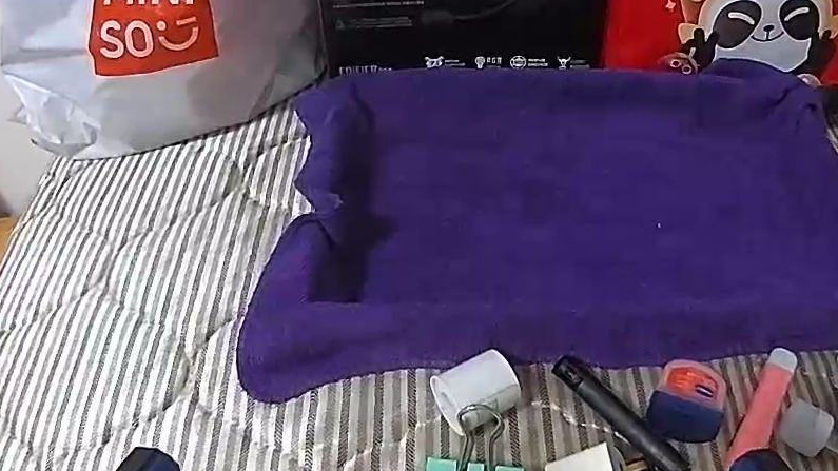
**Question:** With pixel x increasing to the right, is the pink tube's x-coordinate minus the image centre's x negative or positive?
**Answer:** positive

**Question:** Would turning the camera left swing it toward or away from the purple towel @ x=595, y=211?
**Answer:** away from

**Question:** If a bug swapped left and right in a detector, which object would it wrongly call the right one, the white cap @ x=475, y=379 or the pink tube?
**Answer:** the white cap

